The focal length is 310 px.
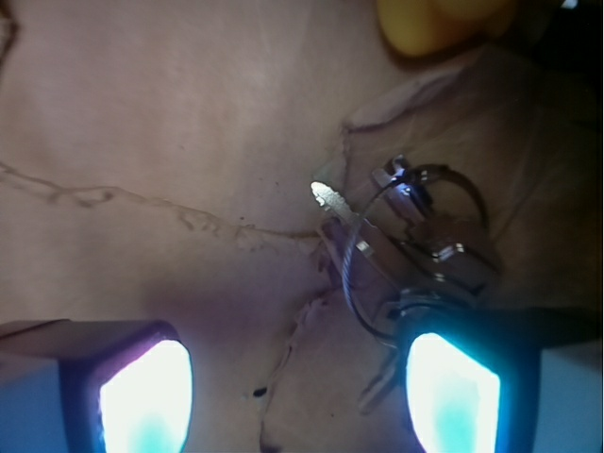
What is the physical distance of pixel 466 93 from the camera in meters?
0.079

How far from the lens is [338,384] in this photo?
10.8 centimetres

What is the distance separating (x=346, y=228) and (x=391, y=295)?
0.026 m

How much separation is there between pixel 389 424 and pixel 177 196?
11.0 centimetres

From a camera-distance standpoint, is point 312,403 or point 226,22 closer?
point 226,22

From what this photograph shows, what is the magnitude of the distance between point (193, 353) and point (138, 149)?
0.214 ft

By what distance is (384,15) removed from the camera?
69 millimetres

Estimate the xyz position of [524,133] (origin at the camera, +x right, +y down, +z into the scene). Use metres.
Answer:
(0.065, -0.027, 0.081)

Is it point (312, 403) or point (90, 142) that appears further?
point (312, 403)

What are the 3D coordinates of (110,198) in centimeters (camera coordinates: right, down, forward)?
(-4.9, -0.9, 8.5)

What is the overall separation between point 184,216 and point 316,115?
0.151ft

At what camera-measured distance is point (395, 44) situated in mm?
74

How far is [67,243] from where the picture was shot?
0.088 m

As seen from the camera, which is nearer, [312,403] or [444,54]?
[444,54]

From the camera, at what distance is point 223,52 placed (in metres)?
0.077

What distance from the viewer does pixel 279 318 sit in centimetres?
10.0

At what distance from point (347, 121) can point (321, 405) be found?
96 mm

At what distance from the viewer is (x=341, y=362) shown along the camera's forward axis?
0.106 meters

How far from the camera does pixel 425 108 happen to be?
0.082 m

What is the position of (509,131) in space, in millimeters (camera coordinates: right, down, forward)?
(61, -27, 82)

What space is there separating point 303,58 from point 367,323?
8.1 centimetres
